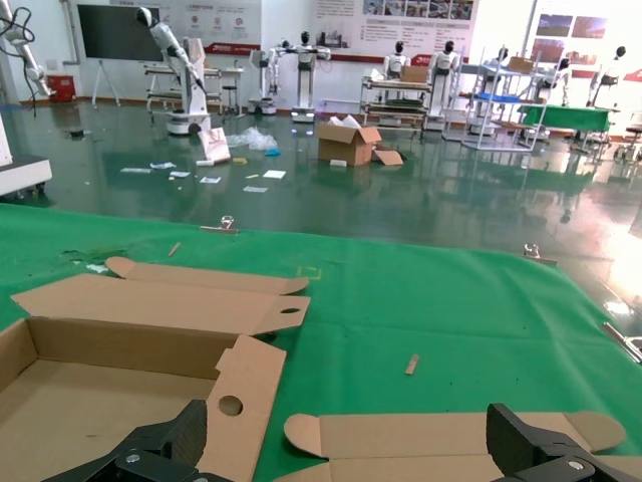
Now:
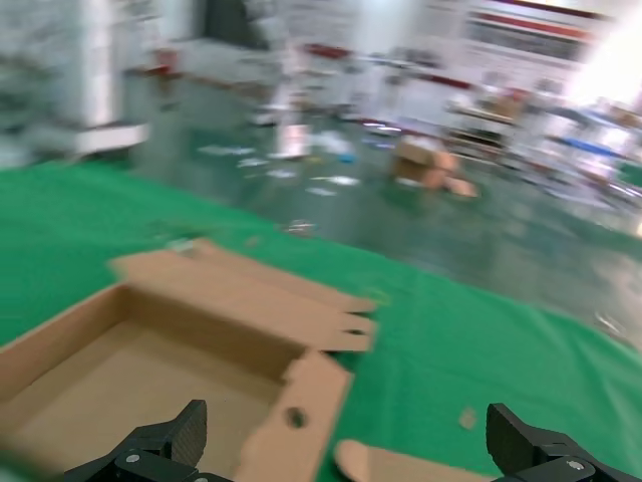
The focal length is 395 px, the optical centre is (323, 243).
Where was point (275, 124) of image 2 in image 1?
[194, 131]
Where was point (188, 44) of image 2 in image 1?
[83, 65]
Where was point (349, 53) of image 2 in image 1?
[256, 47]
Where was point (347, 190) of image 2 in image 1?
[280, 182]
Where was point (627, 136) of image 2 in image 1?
[530, 81]
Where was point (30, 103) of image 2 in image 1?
out of view
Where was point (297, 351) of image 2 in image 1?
[230, 342]
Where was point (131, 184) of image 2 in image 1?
[34, 217]
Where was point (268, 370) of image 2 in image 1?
[201, 368]
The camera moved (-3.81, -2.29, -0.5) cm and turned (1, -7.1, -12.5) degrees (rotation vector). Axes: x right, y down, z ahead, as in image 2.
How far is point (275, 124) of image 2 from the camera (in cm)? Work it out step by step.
Same point in image 1: (194, 131)
Lens distortion: small
With the camera's turn undone = (194, 131) rotated by (-1, 7.1, 12.5) degrees = (272, 122)
Shift in x = 272 − 275 = -3 px, too small to triangulate
Depth by eye ≈ 516.4 cm
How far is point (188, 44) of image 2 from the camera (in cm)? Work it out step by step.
Same point in image 1: (83, 65)
Lens distortion: small
With the camera's turn undone = (83, 65) rotated by (-1, 7.1, 12.5) degrees = (186, 44)
Shift in x = 186 − 188 = -2 px, too small to triangulate
Depth by eye ≈ 609.1 cm
